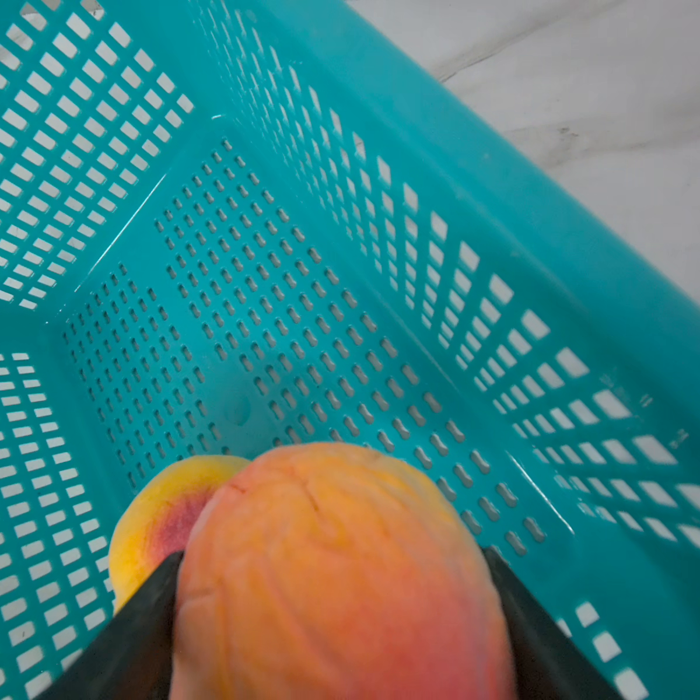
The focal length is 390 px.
The basket at (664, 290): left or right of the hand?
right
In the gripper's camera frame: up or down to point at the basket at (664, 290)?
up
